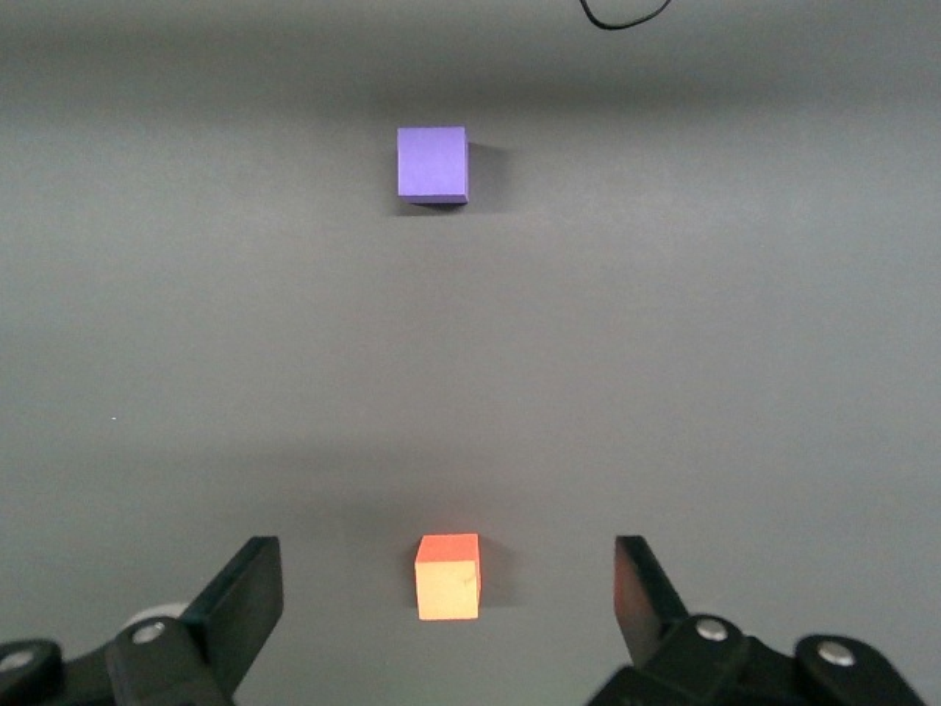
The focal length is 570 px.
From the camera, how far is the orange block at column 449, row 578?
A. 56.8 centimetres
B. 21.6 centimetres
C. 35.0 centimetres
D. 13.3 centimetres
A.

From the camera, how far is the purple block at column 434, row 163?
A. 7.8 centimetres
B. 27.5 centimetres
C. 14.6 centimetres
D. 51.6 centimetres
D.

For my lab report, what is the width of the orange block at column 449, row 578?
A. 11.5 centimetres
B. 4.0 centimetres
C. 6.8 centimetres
C.

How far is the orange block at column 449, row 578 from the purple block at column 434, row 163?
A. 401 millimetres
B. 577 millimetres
A.

